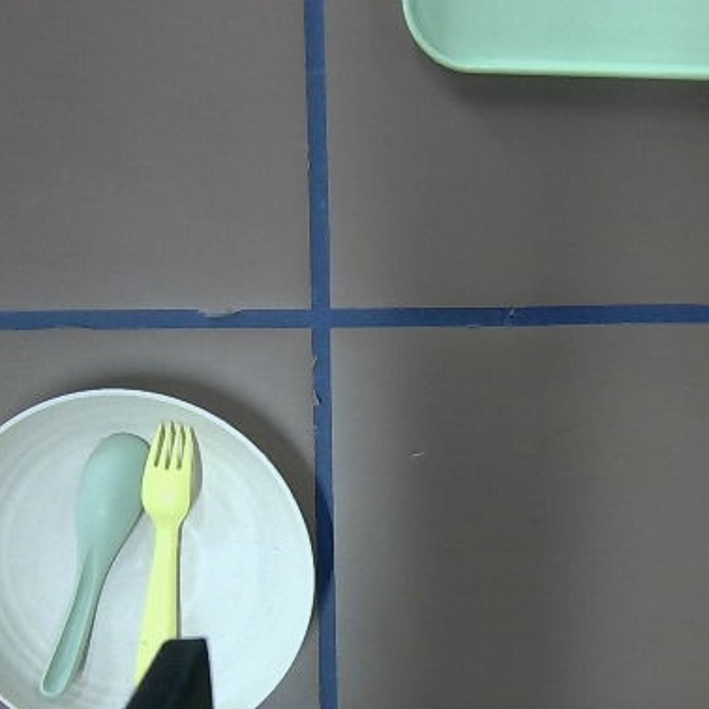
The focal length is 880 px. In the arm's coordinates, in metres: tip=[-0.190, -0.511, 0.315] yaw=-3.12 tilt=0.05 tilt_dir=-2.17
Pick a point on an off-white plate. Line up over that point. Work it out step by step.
Off-white plate: at (4, 533)
Going straight down, the gripper lands at: (428, 420)
Error right in the picture ~ -0.231 m
Error up in the picture ~ -0.057 m
Picture right, in the arm's axes = (cos(yaw), sin(yaw)) = (cos(-3.12), sin(-3.12)) = (-1.000, -0.022)
Picture up, in the arm's axes = (-sin(yaw), cos(yaw)) = (0.022, -1.000)
Move = error right * picture right + error up * picture up = -0.231 * (-1.000, -0.022) + (-0.057) * (0.022, -1.000) = (0.230, 0.062) m
New position = tip + move = (-0.190, -0.511) + (0.230, 0.062) = (0.040, -0.449) m
Distance to move = sqrt(0.230**2 + 0.062**2) = 0.238 m
Already lined up (within 0.02 m)? 0.238 >= 0.02, so no
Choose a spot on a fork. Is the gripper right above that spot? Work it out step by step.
Fork: at (171, 482)
Going straight down, the gripper lands at: (428, 420)
Error right in the picture ~ -0.136 m
Error up in the picture ~ -0.028 m
Picture right, in the arm's axes = (cos(yaw), sin(yaw)) = (cos(-3.12), sin(-3.12)) = (-1.000, -0.022)
Picture up, in the arm's axes = (-sin(yaw), cos(yaw)) = (0.022, -1.000)
Move = error right * picture right + error up * picture up = -0.136 * (-1.000, -0.022) + (-0.028) * (0.022, -1.000) = (0.135, 0.031) m
New position = tip + move = (-0.190, -0.511) + (0.135, 0.031) = (-0.055, -0.480) m
Distance to move = sqrt(0.135**2 + 0.031**2) = 0.139 m
Lined up (within 0.02 m)? 0.139 >= 0.02, so no
